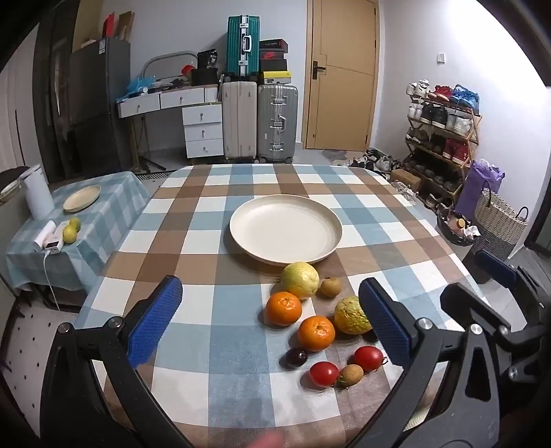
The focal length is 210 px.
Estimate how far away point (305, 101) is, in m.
2.19
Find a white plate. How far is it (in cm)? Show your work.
Position in the image: (280, 229)
Endpoints: (230, 229), (342, 229)
Apparent size = 342 - 230 = 112 px
Physical size: about 20.0 cm
Depth = focal length * physical size / apparent size = 210 * 20.0 / 112 = 37.5 cm
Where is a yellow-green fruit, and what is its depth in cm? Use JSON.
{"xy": [351, 319], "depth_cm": 20.3}
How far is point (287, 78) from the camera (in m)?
1.68
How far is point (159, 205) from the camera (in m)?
0.46
